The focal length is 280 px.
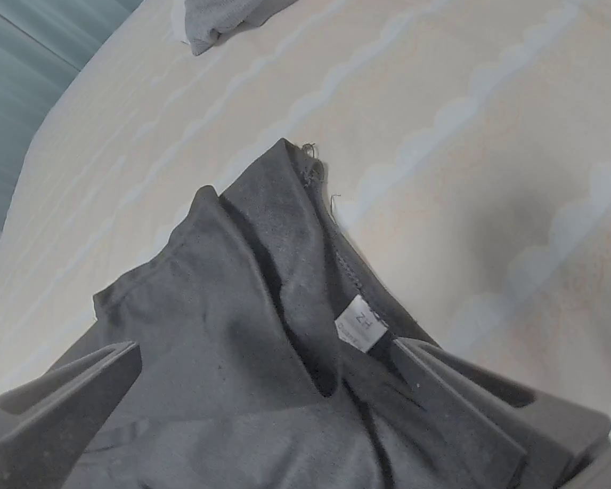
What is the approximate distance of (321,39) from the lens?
181mm

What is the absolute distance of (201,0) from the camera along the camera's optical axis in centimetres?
22.0

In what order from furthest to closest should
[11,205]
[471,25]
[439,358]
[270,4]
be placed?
[11,205]
[270,4]
[471,25]
[439,358]

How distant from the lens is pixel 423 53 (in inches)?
5.60

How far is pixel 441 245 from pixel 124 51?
0.74 m

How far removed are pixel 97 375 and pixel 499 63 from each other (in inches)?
8.79

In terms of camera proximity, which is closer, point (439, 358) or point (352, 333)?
point (439, 358)

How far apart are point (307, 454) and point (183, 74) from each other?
35.0cm

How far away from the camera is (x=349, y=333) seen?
12.2 cm

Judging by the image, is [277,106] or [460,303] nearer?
[460,303]

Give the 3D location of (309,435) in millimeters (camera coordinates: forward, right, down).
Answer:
(101, 4, 76)

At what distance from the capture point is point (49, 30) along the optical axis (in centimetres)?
70.2

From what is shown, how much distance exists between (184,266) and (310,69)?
164mm

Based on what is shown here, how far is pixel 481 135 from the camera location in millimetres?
119

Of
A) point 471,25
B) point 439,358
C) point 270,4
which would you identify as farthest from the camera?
point 270,4

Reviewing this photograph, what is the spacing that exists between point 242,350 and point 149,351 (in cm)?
7.9

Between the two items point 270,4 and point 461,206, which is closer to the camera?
point 461,206

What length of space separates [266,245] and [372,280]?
0.06 m

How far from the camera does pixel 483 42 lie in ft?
0.42

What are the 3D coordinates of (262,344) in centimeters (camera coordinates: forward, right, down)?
(12.5, -1.9, 4.7)

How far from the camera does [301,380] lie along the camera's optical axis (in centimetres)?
11.1

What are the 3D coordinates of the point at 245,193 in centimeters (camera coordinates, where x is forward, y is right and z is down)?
(15.8, -3.5, -3.0)

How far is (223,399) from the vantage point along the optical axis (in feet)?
0.41
